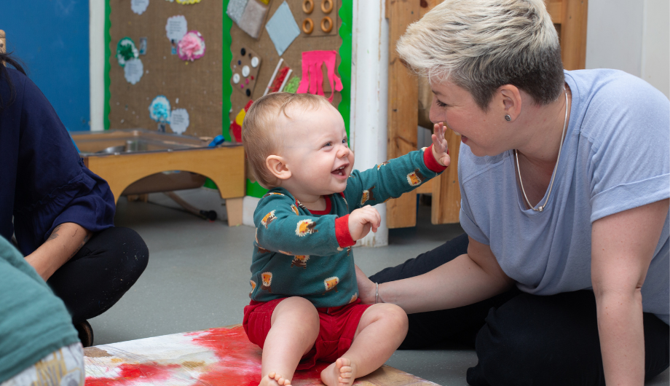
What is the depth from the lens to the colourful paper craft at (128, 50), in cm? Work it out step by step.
Edges: (124, 37), (135, 58)
Physical span across the view ~ 15.3 cm
Span in pixels = sqrt((135 - 124)**2 + (58 - 37)**2) = 24 px
Focal length ~ 610 px
Distance from the camera = focal length * physical span / span in pixels = 610 * 15.3 / 24 = 388.9 cm
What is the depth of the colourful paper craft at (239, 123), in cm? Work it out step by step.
Edges: (249, 99), (237, 142)
Physical span across the view ~ 23.0 cm
Span in pixels = sqrt((249 - 237)**2 + (142 - 99)**2) = 45 px
Distance from the camera = focal length * physical span / span in pixels = 610 * 23.0 / 45 = 311.8 cm
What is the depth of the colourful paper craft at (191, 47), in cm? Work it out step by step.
Edges: (192, 30), (192, 61)
Physical span across the view ~ 17.4 cm
Span in pixels = 61 - 30 = 31 px
Distance from the camera = focal length * physical span / span in pixels = 610 * 17.4 / 31 = 342.4 cm
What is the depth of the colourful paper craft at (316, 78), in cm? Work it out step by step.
Edges: (330, 50), (330, 102)
Physical span across the view ~ 22.7 cm
Span in pixels = 102 - 50 = 52 px
Distance from the camera = focal length * physical span / span in pixels = 610 * 22.7 / 52 = 266.3 cm
